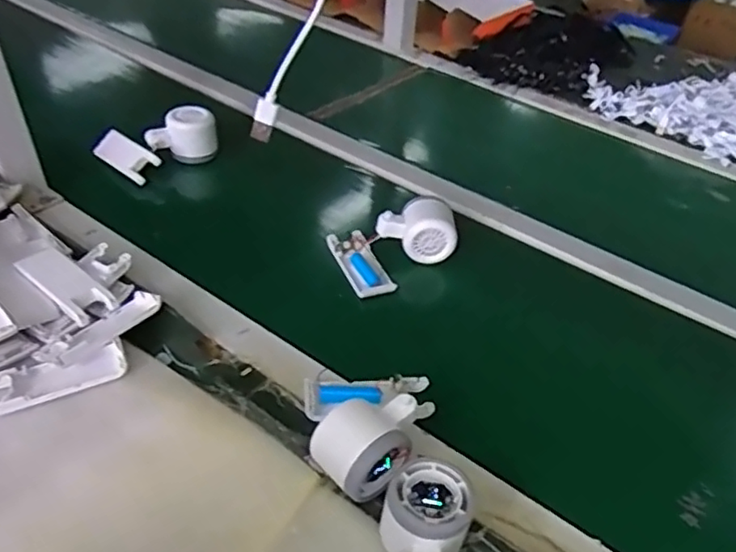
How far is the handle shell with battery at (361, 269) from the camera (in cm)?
66.9
